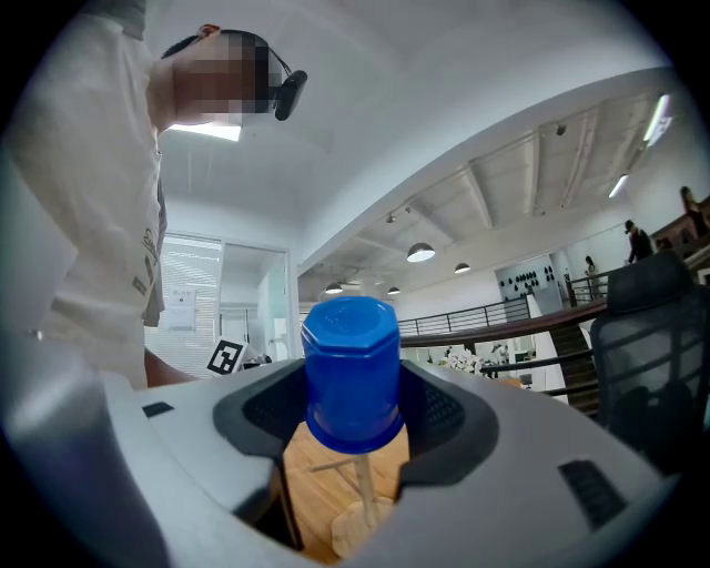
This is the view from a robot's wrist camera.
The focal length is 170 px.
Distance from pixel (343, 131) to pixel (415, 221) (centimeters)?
roughly 308.2 cm
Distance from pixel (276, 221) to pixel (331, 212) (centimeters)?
roughly 110.7 cm
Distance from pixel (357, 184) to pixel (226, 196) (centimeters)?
roughly 205.9 cm
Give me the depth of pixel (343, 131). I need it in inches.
roughly 73.2 in
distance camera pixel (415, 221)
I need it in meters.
roughly 4.321 m
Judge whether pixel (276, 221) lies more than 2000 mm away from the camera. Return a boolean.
true
